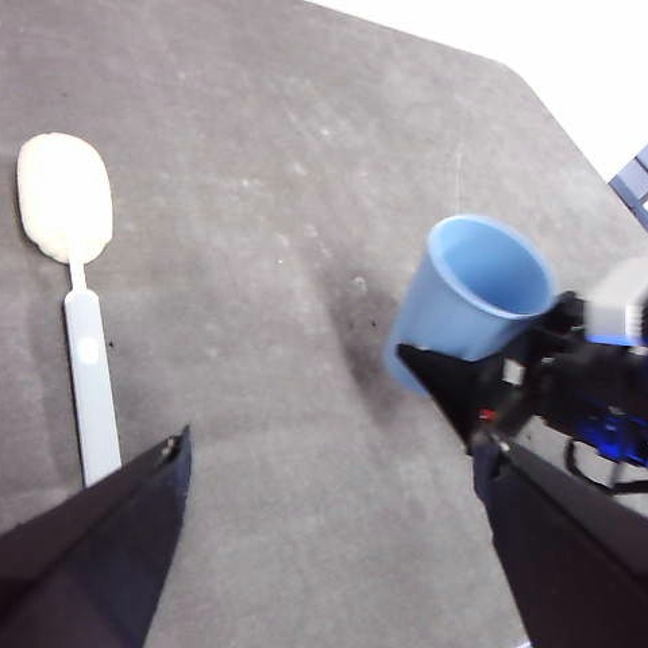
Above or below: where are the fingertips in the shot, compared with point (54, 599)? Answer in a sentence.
In the shot, the fingertips are above point (54, 599).

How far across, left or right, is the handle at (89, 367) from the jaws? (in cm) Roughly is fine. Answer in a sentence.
To line the gripper up with the handle at (89, 367), it needs to move 14 cm left.

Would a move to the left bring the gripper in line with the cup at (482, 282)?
no

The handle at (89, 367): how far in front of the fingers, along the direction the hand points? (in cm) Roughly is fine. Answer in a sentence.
The fingertips would come level with the handle at (89, 367) after a forward move of 20 cm.

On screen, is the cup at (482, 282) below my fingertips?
No.

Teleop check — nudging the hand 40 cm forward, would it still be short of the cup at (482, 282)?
no

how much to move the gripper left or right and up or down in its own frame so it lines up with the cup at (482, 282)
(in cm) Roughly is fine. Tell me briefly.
Go 10 cm right and 5 cm down.

